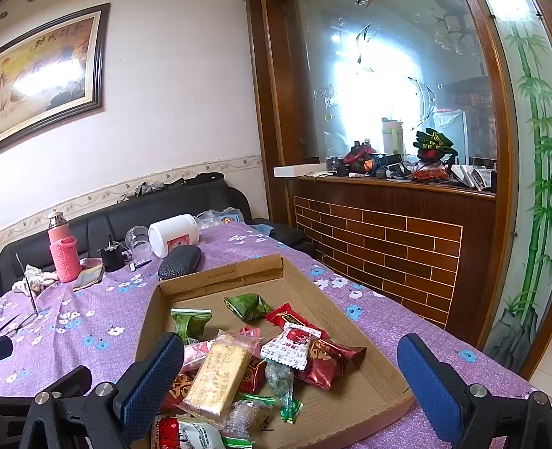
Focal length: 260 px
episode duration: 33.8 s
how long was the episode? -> The episode lasted 33.8 s.
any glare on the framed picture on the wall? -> yes, a bright reflection
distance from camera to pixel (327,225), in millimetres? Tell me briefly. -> Looking through the camera, pixel (327,225) is about 1197 millimetres away.
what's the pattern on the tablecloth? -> It has blue and white flowers on a purple background.
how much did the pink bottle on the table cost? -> can't tell from a photo
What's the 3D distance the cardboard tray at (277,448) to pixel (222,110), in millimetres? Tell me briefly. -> The cardboard tray at (277,448) and pixel (222,110) are 2010 millimetres apart.
